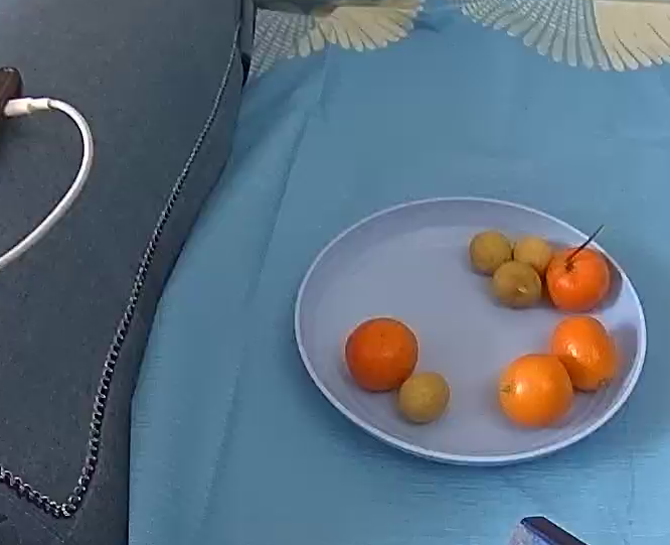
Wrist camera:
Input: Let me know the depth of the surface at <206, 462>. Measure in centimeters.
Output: The surface at <206, 462> sits about 36.7 cm away.
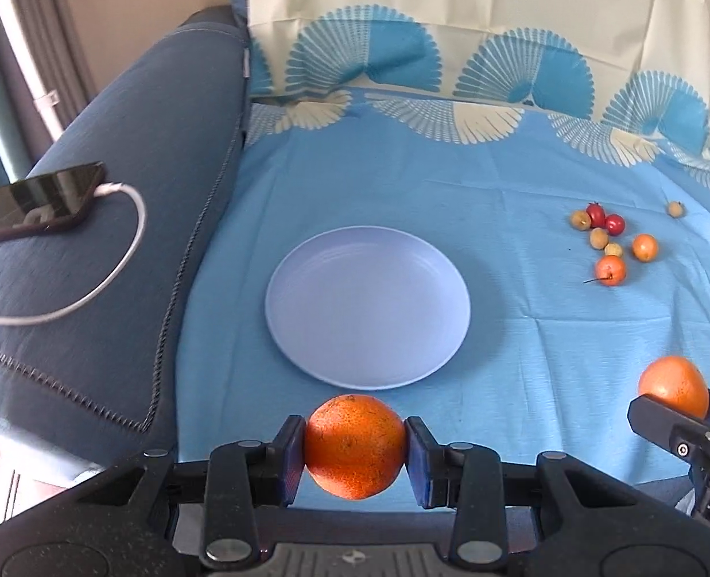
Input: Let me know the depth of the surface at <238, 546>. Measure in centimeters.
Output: The surface at <238, 546> sits about 5.9 cm away.
